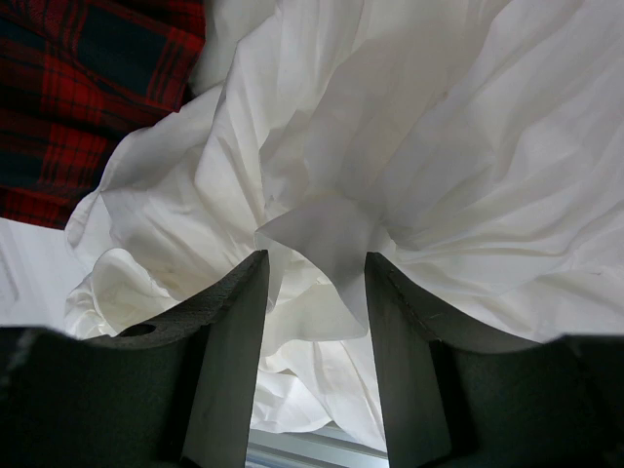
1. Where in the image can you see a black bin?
no black bin in this image
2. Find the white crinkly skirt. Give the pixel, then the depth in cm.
419,146, 19 cm
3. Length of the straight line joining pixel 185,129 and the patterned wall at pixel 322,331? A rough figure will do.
not in this picture
